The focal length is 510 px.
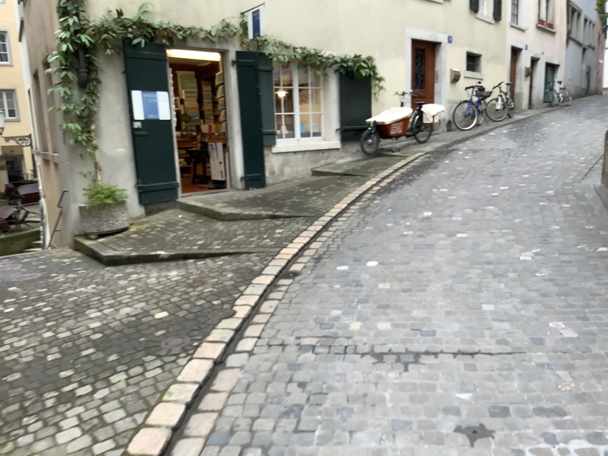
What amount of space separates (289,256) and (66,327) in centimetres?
209

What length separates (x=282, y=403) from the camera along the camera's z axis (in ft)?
8.61

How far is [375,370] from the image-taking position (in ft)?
9.39

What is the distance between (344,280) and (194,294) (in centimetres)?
124

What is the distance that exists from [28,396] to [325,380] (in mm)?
1647

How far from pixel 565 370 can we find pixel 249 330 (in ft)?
6.30

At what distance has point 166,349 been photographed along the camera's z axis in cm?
324

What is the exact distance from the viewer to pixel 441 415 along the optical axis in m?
2.41

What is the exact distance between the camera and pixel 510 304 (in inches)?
138

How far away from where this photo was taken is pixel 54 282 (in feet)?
15.9

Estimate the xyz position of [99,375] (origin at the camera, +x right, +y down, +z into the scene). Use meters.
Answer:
(-1.17, 0.86, 2.99)

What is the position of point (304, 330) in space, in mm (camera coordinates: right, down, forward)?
(35, 686, 3441)

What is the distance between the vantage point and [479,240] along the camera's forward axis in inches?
193

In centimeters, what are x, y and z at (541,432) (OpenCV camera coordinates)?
(107, 90, 225)

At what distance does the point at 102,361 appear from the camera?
10.4 feet

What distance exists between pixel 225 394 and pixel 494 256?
9.06ft

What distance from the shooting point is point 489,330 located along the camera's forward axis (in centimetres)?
319

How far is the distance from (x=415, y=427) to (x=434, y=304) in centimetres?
142
